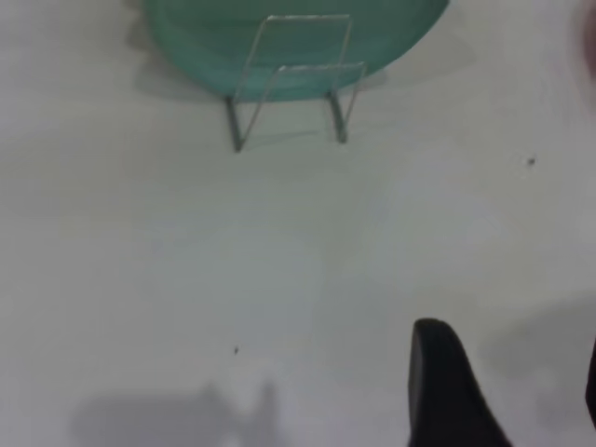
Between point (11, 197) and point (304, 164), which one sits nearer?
point (11, 197)

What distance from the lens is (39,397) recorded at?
1.197 ft

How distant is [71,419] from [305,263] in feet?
0.612

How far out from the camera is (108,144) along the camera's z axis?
419 mm

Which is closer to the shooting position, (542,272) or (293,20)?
(293,20)

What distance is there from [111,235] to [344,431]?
212mm

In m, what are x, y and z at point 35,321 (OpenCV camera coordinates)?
(-0.176, 0.060, 0.377)

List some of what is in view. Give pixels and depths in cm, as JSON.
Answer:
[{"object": "plate rack", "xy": [317, 65], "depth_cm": 42.8}]

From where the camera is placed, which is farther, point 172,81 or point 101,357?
point 172,81

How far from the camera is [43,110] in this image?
417 mm

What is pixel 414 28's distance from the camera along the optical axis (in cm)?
40.3

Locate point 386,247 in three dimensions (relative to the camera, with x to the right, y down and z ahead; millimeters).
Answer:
(64, 13, 441)

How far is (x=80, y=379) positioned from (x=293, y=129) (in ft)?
0.778

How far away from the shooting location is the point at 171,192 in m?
0.419

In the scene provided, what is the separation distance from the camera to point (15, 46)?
426mm

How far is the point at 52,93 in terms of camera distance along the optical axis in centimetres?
42.2

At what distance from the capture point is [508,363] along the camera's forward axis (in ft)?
1.427

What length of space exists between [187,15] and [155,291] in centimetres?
18.5
